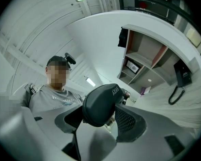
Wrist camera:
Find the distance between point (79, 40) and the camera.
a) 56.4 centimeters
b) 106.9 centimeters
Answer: b) 106.9 centimeters
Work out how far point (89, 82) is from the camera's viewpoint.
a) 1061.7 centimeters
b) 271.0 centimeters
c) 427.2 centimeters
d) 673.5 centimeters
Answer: b) 271.0 centimeters
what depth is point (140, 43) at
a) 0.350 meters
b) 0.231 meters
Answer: a) 0.350 meters
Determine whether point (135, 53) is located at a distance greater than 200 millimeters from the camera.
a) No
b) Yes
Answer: b) Yes
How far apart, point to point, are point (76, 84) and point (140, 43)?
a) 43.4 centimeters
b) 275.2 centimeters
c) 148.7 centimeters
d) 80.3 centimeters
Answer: b) 275.2 centimeters
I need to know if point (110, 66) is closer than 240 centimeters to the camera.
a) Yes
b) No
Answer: a) Yes
